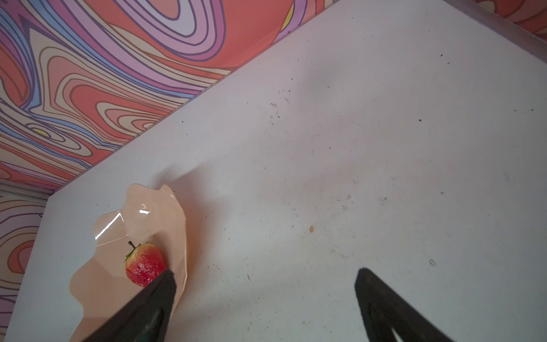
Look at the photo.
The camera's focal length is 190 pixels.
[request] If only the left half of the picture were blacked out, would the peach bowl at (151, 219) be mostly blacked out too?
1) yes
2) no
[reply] 1)
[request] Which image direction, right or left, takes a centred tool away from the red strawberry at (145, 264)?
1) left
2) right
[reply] 2)
